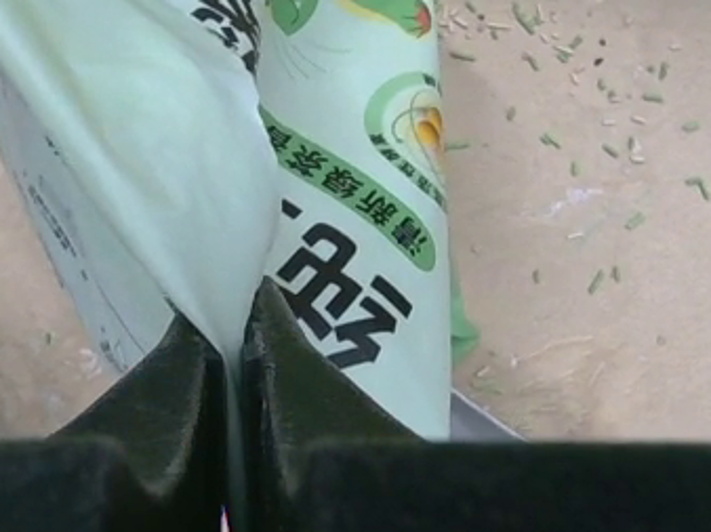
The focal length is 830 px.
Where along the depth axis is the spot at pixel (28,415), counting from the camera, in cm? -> 33
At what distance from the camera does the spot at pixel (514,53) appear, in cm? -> 31
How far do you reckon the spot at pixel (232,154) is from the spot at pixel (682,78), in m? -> 0.24
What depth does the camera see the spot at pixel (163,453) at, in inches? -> 3
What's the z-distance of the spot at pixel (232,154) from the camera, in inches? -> 5
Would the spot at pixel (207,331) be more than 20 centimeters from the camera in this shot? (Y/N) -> N
